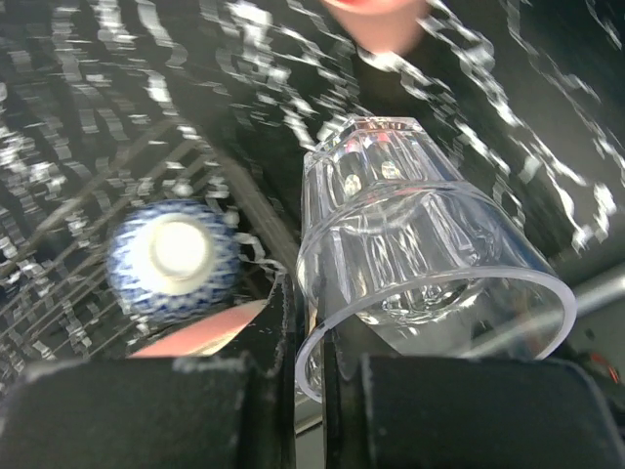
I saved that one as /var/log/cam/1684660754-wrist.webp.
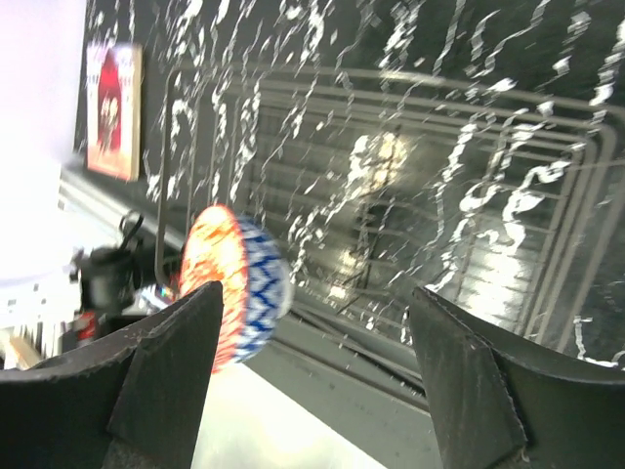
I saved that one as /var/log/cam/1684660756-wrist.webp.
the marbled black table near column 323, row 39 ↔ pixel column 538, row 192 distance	28 centimeters.
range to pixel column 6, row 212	67 centimeters.
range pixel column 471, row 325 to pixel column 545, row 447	4 centimeters.
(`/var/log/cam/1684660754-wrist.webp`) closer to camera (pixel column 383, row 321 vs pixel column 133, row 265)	Pixel column 383, row 321.
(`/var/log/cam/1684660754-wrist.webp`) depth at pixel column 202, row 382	4 centimeters.
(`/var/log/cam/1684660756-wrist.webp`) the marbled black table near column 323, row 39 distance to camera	42 centimeters.
